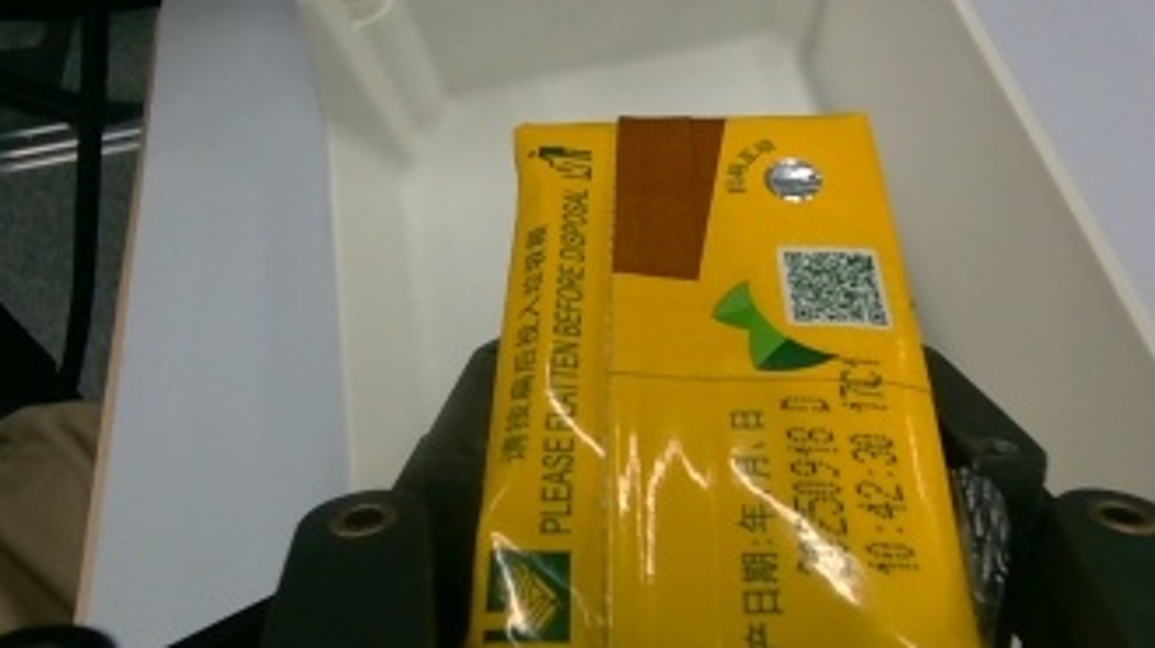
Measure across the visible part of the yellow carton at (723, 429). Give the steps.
Physical size ≈ 4.4 cm
Opposite edges: (492, 460), (929, 403)
Size in the image = √((929 − 492)² + (460 − 403)²) = 441 px
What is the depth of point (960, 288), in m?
0.24
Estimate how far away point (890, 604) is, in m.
0.07
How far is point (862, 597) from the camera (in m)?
0.07
